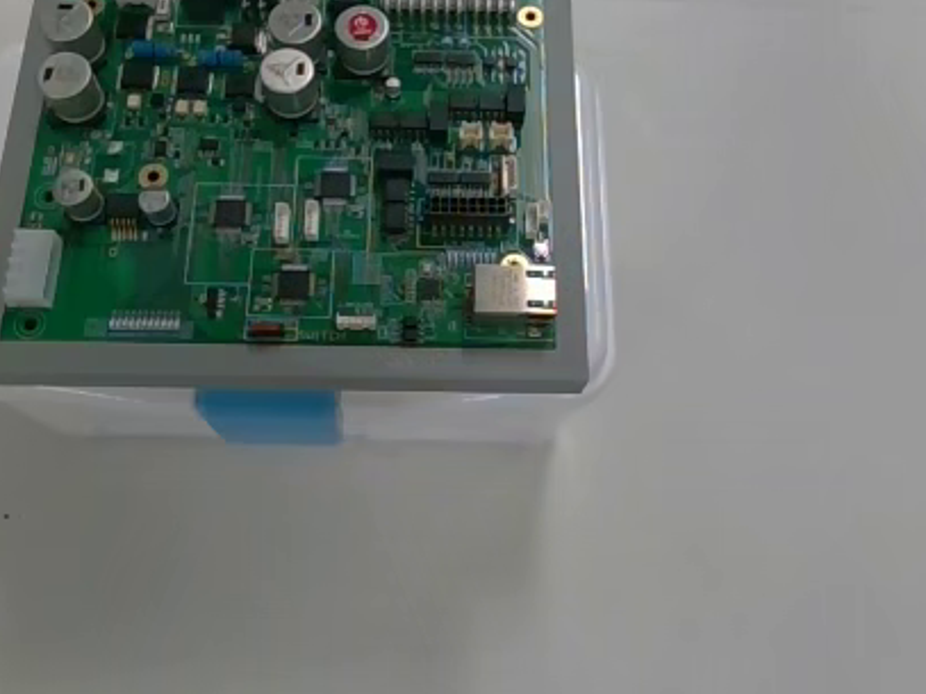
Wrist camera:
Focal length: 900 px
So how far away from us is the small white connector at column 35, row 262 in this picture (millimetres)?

274 millimetres.

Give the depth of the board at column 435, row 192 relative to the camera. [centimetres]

29.3 centimetres.

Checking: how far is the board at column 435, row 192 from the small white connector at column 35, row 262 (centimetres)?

12.7 centimetres.

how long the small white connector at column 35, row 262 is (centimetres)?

2.5 centimetres.

